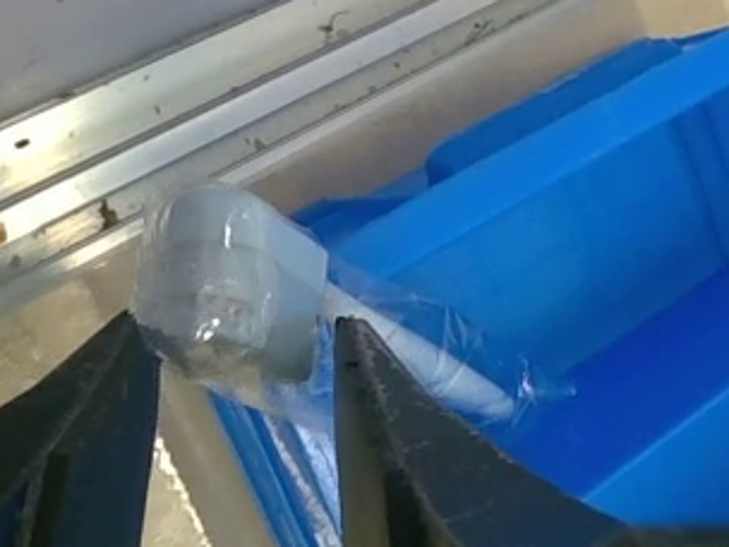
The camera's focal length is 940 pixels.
Need depth of the spot at pixel x=312, y=195 from the camera.
A. 0.58 m
B. 0.28 m
C. 2.52 m
D. 1.21 m
B

The spot at pixel x=418, y=1 — depth?
A. 0.54 m
B. 0.32 m
B

Order the spot at pixel x=358, y=387 and the spot at pixel x=442, y=229 by distance to the camera: which is closest?
A. the spot at pixel x=442, y=229
B. the spot at pixel x=358, y=387
B

Where along the depth axis is the spot at pixel x=492, y=473, counting from the camera?
A. 0.33 m
B. 0.17 m
C. 0.09 m
D. 0.04 m
C

For this image, determine the depth of the spot at pixel x=252, y=73.
A. 0.51 m
B. 0.88 m
C. 0.29 m
C

